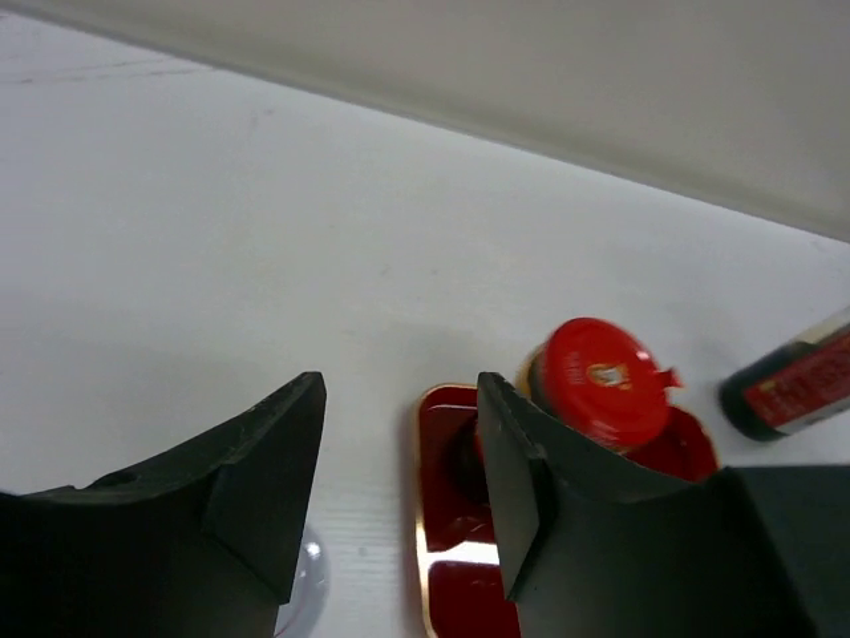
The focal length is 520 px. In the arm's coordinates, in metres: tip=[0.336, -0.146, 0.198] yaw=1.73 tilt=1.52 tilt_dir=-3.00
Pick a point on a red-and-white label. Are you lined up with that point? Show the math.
Red-and-white label: at (806, 391)
Where the gripper would land if lowered vertically: (303, 540)
Gap right in the picture ~ 0.348 m
Gap up in the picture ~ 0.111 m
Picture right, in the arm's axes = (cos(yaw), sin(yaw)) = (cos(1.73), sin(1.73)) = (-0.159, 0.987)
Picture up, in the arm's axes = (-sin(yaw), cos(yaw)) = (-0.987, -0.159)
Move = gap right * picture right + gap up * picture up = 0.348 * (-0.159, 0.987) + 0.111 * (-0.987, -0.159) = (-0.165, 0.326) m
Target = tip + move = (0.336, -0.146) + (-0.165, 0.326) = (0.171, 0.180) m
Length of the move = sqrt((-0.165)**2 + 0.326**2) = 0.365 m
Lined up (within 0.02 m)? 0.365 >= 0.02, so no
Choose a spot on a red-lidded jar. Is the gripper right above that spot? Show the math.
Red-lidded jar: at (594, 378)
Where the gripper would land if lowered vertically: (303, 540)
Gap right in the picture ~ 0.106 m
Gap up in the picture ~ 0.046 m
Picture right, in the arm's axes = (cos(yaw), sin(yaw)) = (cos(1.73), sin(1.73)) = (-0.159, 0.987)
Picture up, in the arm's axes = (-sin(yaw), cos(yaw)) = (-0.987, -0.159)
Move = gap right * picture right + gap up * picture up = 0.106 * (-0.159, 0.987) + 0.046 * (-0.987, -0.159) = (-0.062, 0.097) m
Target = tip + move = (0.336, -0.146) + (-0.062, 0.097) = (0.274, -0.049) m
Length of the move = sqrt((-0.062)**2 + 0.097**2) = 0.115 m
Lined up (within 0.02 m)? 0.115 >= 0.02, so no
